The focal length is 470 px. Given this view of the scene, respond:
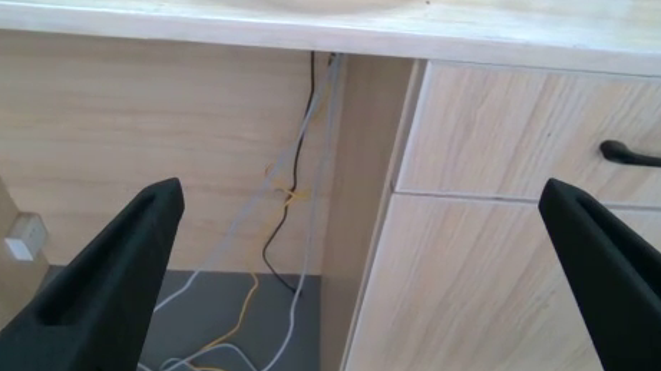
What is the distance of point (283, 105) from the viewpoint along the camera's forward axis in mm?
895

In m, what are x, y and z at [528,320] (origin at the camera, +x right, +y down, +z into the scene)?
(0.238, 0.162, 0.560)

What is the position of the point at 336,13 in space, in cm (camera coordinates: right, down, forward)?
(0.4, -11.5, 32.6)

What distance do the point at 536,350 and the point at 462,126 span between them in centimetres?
39.7

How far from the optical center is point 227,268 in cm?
124.4

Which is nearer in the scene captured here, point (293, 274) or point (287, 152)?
point (287, 152)

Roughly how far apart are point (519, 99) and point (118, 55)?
71.2 centimetres

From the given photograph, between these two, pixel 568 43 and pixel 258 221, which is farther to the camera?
pixel 258 221

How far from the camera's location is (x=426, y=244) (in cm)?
46.1

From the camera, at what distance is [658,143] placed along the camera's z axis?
1.248 feet

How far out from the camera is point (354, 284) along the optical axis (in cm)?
56.2

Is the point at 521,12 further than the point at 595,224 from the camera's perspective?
Yes

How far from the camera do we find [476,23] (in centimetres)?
33.6

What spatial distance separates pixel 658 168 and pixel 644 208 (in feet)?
0.162

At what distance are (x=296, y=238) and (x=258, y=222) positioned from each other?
0.330 ft

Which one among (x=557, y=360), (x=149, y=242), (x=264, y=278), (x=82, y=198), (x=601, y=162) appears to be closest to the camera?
(x=149, y=242)

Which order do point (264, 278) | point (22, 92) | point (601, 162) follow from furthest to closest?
1. point (264, 278)
2. point (22, 92)
3. point (601, 162)

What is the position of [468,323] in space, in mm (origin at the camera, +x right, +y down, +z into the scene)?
(167, 167, 564)

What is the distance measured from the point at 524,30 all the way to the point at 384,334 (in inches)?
15.33

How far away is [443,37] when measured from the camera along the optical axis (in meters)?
0.316

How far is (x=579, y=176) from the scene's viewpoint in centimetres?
40.3

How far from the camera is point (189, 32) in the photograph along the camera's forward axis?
0.307 metres

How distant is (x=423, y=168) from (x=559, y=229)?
0.886 feet
